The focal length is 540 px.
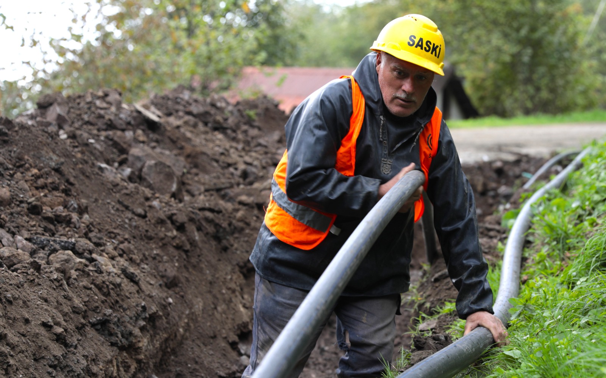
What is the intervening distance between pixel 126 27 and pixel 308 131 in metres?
9.33

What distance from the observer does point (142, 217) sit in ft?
15.3

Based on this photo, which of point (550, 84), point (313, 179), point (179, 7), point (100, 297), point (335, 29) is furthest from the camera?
point (335, 29)

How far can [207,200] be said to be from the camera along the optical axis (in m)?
5.46

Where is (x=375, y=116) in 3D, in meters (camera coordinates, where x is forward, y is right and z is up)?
(2.66, 0.36, 0.36)

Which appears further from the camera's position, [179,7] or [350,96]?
[179,7]

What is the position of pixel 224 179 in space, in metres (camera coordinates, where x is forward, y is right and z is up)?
(6.05, -0.88, 0.10)

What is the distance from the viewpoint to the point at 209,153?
6.48m

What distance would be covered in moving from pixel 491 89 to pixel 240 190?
25.3m

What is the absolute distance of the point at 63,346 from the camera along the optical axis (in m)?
3.02

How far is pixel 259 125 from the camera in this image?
8188 millimetres

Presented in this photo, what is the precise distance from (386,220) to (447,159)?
2.76 feet

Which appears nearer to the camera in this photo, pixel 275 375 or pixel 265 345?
pixel 275 375

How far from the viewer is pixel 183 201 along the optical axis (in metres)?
5.36

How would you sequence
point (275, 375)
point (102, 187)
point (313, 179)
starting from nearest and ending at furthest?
point (275, 375)
point (313, 179)
point (102, 187)

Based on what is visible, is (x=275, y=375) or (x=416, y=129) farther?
(x=416, y=129)

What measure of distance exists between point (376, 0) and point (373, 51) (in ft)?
145

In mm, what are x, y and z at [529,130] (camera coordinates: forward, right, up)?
(13992, 5925, 1525)

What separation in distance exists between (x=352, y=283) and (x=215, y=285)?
2.22 meters

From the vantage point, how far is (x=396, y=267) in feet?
9.53

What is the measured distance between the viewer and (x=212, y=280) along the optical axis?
15.7 ft

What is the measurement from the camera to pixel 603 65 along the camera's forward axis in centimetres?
4109

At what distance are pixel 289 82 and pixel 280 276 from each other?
17330 millimetres
